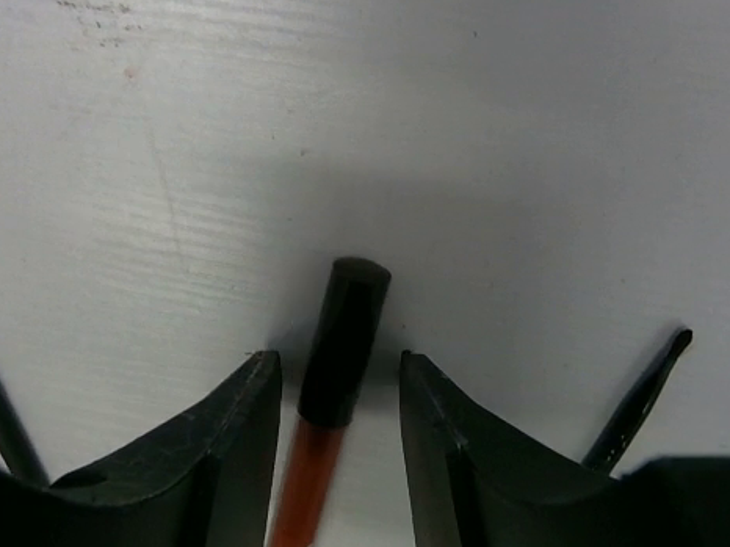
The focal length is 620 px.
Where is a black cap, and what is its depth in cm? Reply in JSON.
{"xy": [359, 282], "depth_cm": 13.5}
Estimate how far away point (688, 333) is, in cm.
14.1
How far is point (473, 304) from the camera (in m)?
0.141
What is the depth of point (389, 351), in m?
0.147
